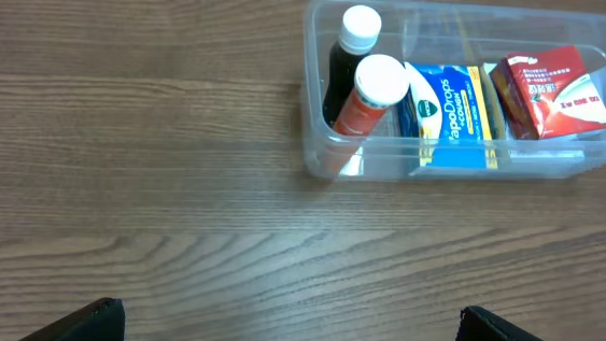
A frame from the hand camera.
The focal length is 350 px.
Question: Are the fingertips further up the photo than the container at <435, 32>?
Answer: No.

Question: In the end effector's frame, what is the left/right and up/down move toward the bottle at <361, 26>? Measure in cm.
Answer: You'd move 5.2 centimetres right and 7.1 centimetres up.

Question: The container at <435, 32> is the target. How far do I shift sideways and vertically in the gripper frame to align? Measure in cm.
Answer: You'd move 13.2 centimetres right and 6.5 centimetres up.

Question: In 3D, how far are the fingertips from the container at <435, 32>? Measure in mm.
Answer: 314 millimetres away.

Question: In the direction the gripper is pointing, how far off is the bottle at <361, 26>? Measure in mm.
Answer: I'd say 211 millimetres.

